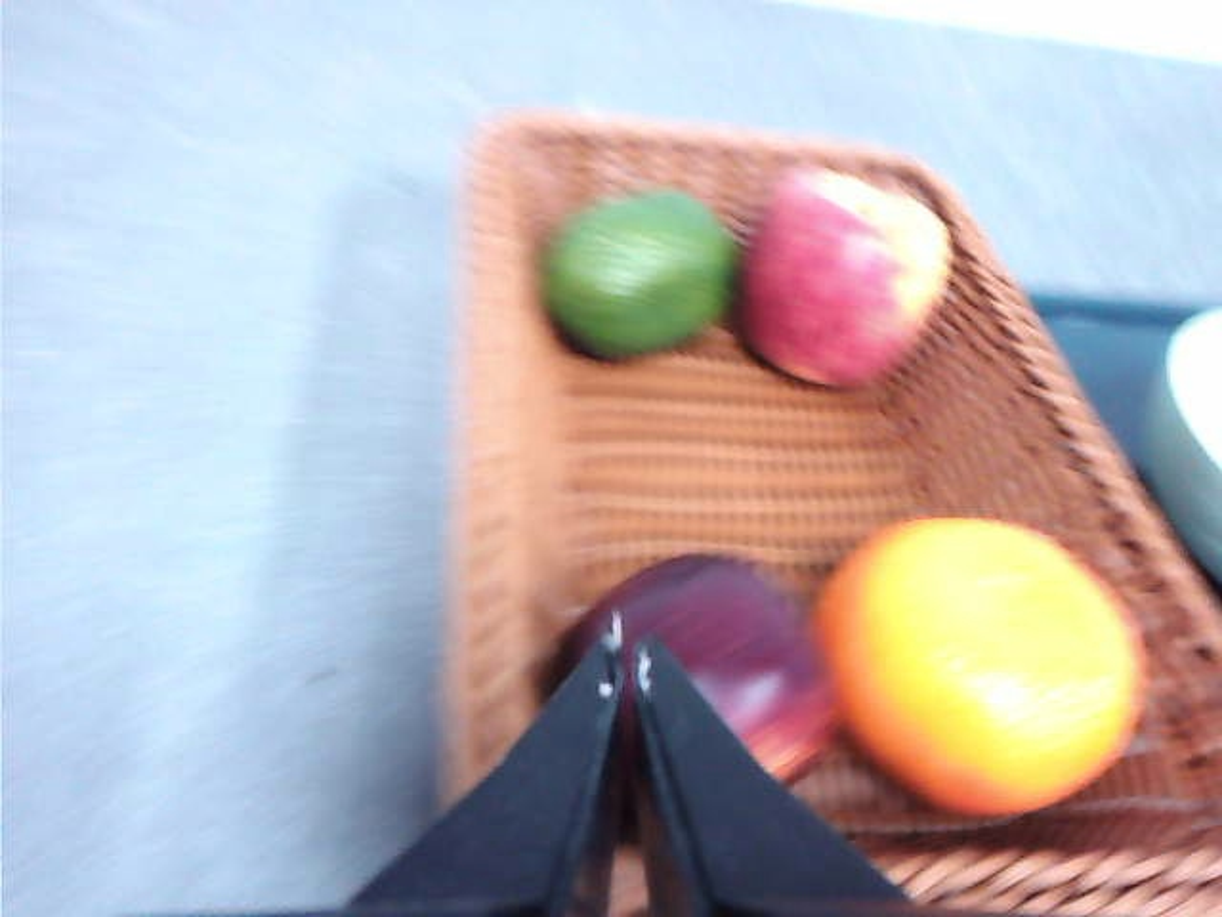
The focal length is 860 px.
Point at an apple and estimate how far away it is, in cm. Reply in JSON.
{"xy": [846, 266], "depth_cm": 29.6}
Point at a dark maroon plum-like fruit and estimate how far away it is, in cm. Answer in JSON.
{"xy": [715, 610], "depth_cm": 19.7}
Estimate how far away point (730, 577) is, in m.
0.206
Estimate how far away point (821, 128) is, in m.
0.520
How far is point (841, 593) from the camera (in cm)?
23.1
